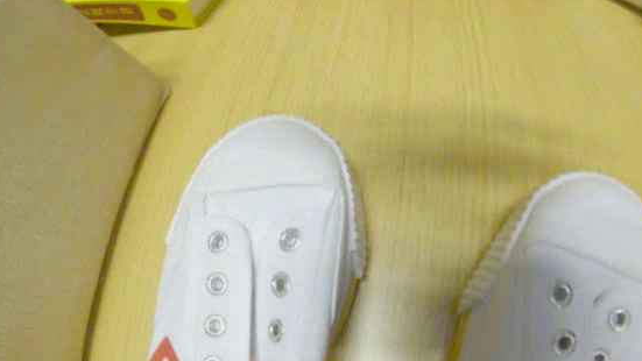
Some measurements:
From where the camera stands, is pixel [160, 172] or pixel [388, 238] closer?
pixel [388, 238]

What's the depth of pixel [400, 139] in this frame? [centimetres]
about 18.5 cm

How far is it from pixel [400, 139] over to pixel [388, 238]? [centimetres]
about 5.9 cm

How much farther off is pixel [168, 82] than pixel [399, 79]? [centimetres]
about 5.1 cm

Range to pixel [214, 36]? [centimetres]
about 27.2 cm

